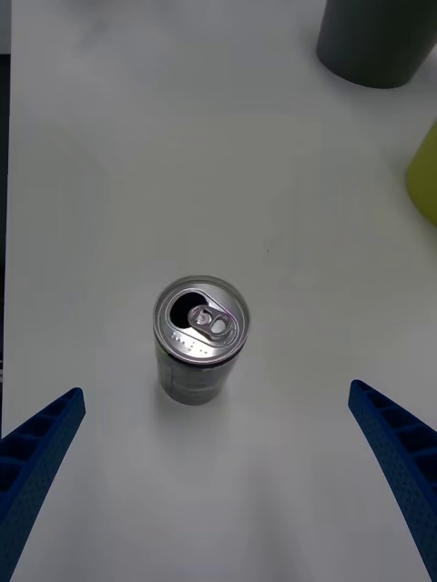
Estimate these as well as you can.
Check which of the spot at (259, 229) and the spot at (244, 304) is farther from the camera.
Looks like the spot at (259, 229).
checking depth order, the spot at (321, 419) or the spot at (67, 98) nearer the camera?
That would be the spot at (321, 419).
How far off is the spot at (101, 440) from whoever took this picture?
Around 241 mm.
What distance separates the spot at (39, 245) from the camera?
305 mm.
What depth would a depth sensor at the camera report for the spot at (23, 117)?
The spot at (23, 117) sits about 377 mm away.
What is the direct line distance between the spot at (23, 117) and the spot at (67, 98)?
They're about 59 mm apart.
